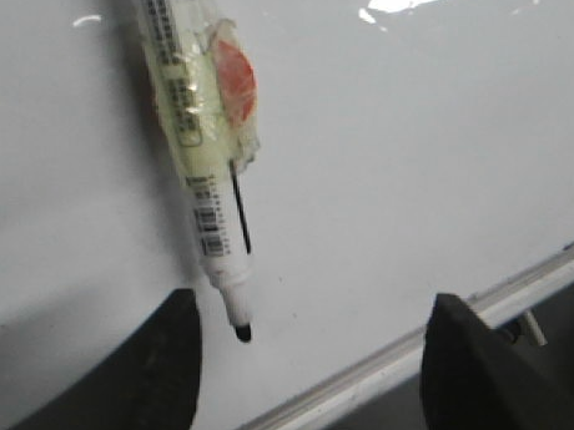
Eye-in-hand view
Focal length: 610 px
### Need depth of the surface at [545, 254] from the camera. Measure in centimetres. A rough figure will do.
approximately 29 cm

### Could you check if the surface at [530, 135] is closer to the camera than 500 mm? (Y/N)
Y

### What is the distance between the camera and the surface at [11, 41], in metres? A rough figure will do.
approximately 0.15 m

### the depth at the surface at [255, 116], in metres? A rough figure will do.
approximately 0.18 m

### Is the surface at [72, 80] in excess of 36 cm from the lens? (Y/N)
N

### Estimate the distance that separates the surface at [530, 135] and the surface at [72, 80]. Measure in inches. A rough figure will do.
approximately 7 in

